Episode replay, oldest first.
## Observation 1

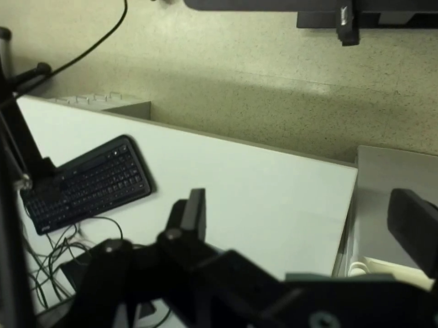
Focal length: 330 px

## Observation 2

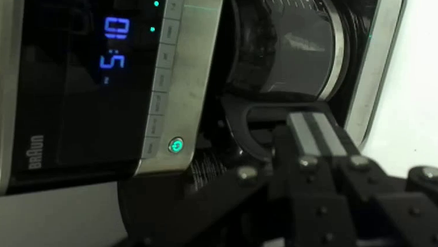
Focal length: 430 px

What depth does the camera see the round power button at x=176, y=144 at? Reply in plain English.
From where the picture was taken, the round power button at x=176, y=144 is about 307 mm away.

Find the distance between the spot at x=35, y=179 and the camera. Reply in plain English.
From the lens, the spot at x=35, y=179 is about 264 mm away.

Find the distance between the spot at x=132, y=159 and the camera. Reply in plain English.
The camera sees the spot at x=132, y=159 at a depth of 293 mm.

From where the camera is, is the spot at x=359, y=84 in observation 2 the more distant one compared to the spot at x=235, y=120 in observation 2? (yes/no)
Yes.

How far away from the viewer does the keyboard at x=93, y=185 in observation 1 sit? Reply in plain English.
Looking through the camera, the keyboard at x=93, y=185 in observation 1 is about 915 mm away.

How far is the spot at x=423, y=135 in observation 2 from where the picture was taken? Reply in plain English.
Relative to the camera, the spot at x=423, y=135 in observation 2 sits at a depth of 399 mm.

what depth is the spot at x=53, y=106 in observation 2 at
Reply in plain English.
The distance between the lens and the spot at x=53, y=106 in observation 2 is 255 mm.

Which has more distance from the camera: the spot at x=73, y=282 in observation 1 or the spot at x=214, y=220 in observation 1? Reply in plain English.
Depth comparison of the spot at x=214, y=220 in observation 1 and the spot at x=73, y=282 in observation 1: the farther is the spot at x=73, y=282 in observation 1.

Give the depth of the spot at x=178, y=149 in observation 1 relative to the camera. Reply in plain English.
The spot at x=178, y=149 in observation 1 is at a depth of 791 mm.

